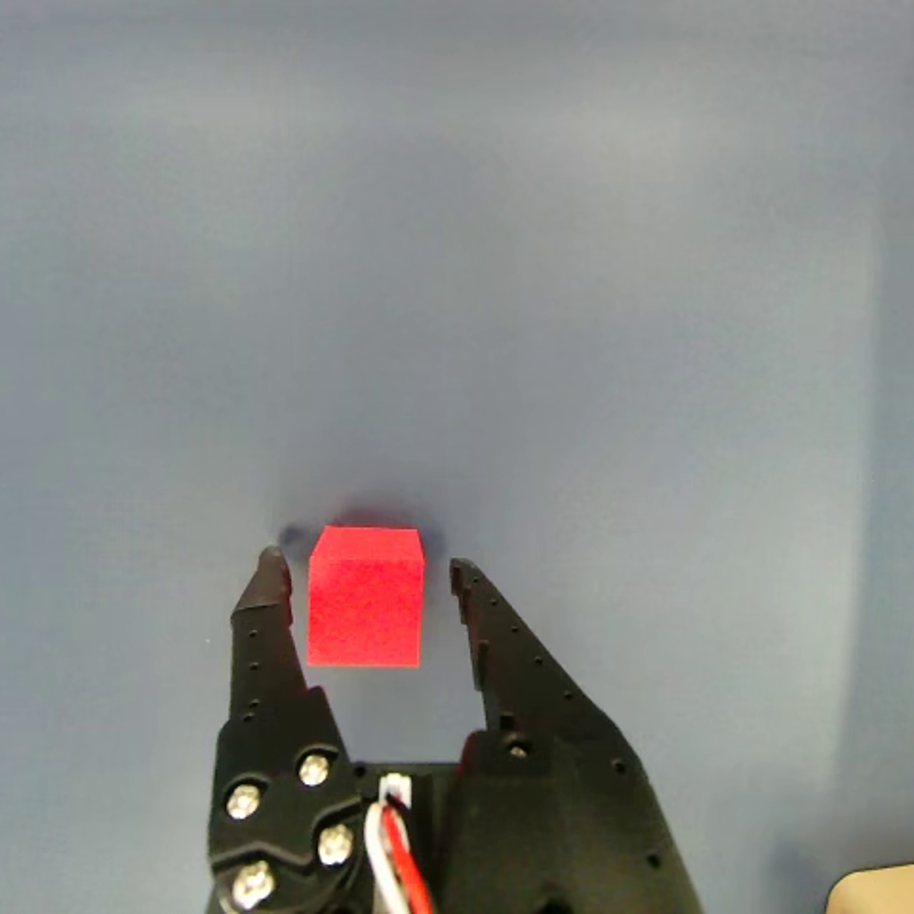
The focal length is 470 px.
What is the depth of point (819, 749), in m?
0.173
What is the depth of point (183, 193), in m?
0.152
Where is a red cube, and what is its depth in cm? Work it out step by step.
Position in the image: (366, 570)
Edges: (308, 595), (421, 598)
Span in the image = sqrt((421 - 308)^2 + (598 - 595)^2) = 113 px
Physical span: about 3.1 cm
Distance = focal length * physical span / span in the image = 470 * 3.1 / 113 = 12.9 cm
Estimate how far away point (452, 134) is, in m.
0.154
